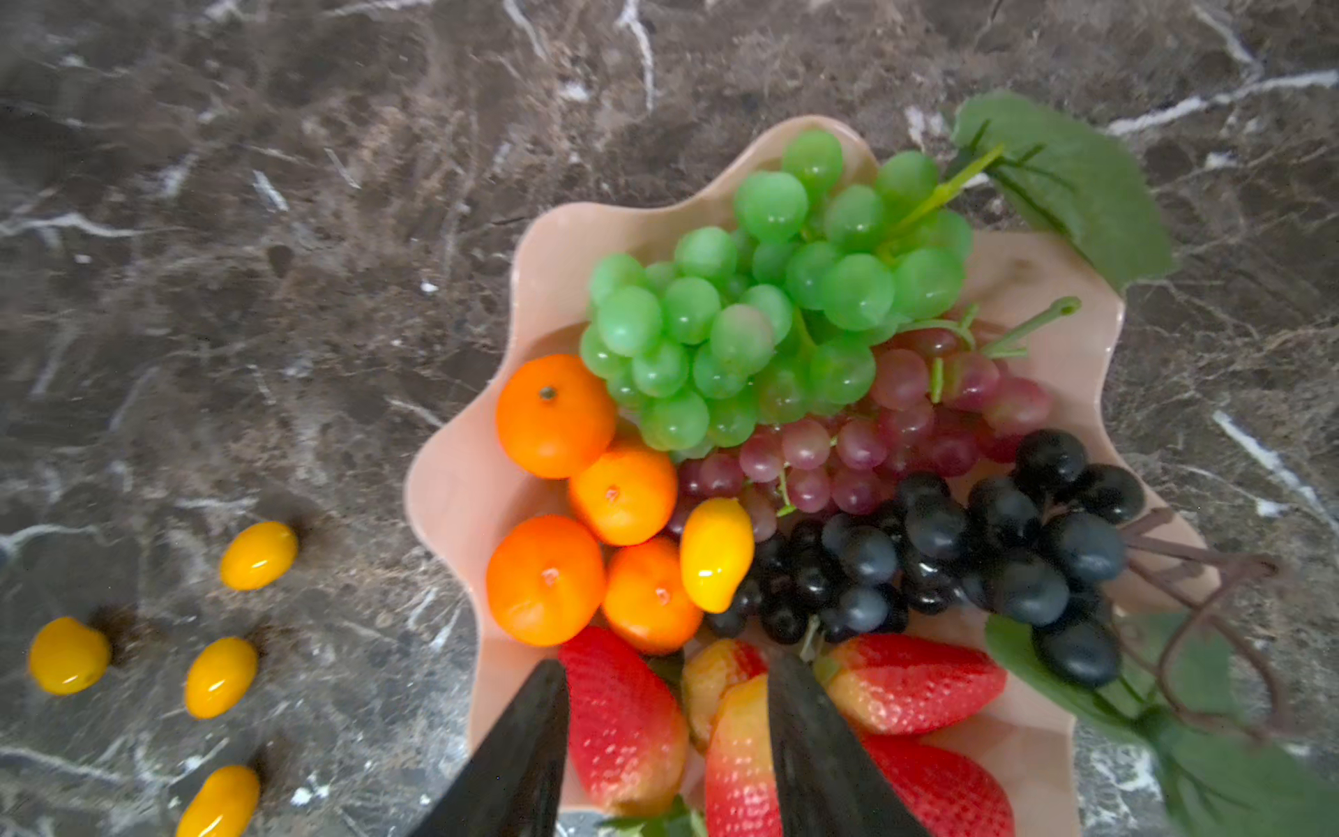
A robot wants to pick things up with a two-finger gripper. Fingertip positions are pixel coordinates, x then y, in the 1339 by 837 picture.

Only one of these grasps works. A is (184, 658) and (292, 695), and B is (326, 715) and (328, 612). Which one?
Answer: A

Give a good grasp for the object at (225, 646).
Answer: [[211, 632], [264, 704]]

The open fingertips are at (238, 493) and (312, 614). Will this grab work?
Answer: Yes

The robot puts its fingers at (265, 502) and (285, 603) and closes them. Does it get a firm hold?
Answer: Yes

